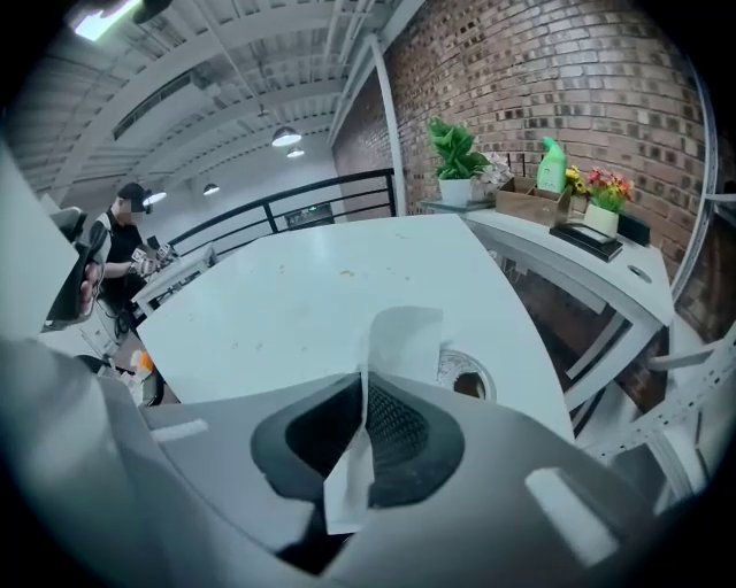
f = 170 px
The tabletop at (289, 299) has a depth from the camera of 23.5 centimetres.
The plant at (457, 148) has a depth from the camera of 38.2 centimetres.
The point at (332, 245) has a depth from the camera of 39.4 centimetres.
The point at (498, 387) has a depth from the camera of 9.1 centimetres.
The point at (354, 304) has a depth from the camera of 19.8 centimetres.
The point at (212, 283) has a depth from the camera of 37.2 centimetres.
